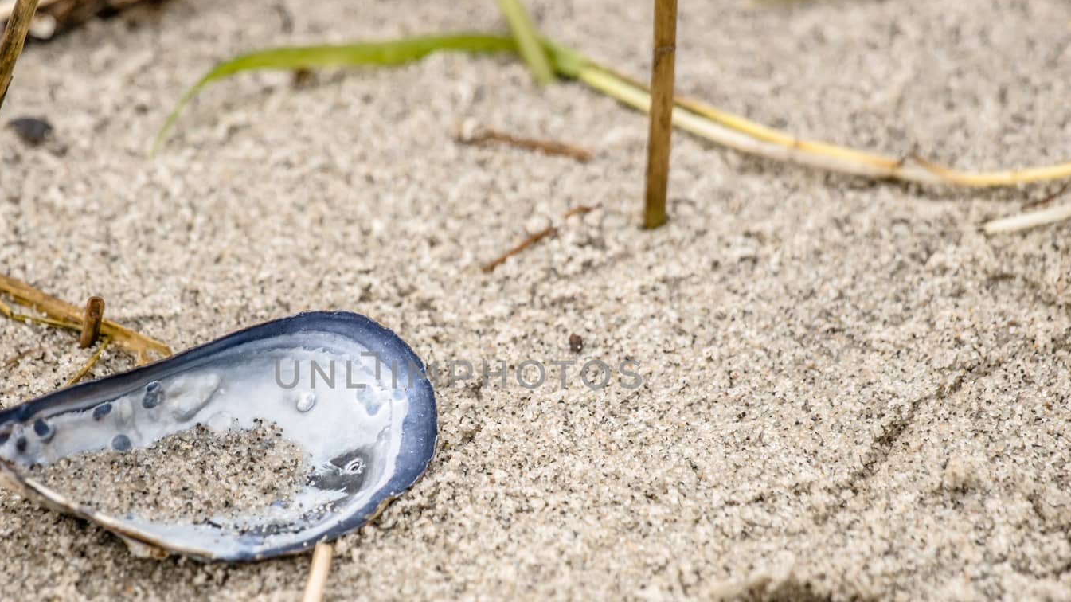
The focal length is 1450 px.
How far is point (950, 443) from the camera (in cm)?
18.2
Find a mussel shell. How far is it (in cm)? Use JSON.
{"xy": [242, 392], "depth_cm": 18.6}
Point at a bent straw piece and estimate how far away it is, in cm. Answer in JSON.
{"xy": [43, 302], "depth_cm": 20.0}
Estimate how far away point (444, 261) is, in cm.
21.1
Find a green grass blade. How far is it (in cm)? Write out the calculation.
Location: (338, 60)
Endpoints: (166, 118), (512, 39)
Span in the image = sqrt((512 - 166)**2 + (118 - 39)**2) = 355 px
True span ~ 5.8 cm
Depth = focal length * true span / span in the image = 1450 * 5.8 / 355 = 23.7 cm
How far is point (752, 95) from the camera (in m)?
0.237
